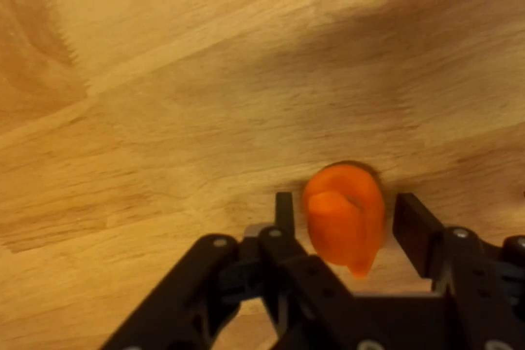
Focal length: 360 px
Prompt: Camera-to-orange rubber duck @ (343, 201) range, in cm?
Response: 15.8 centimeters

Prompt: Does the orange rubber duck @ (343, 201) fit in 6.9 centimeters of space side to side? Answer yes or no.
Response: yes

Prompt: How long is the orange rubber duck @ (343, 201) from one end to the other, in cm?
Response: 5.6 centimeters

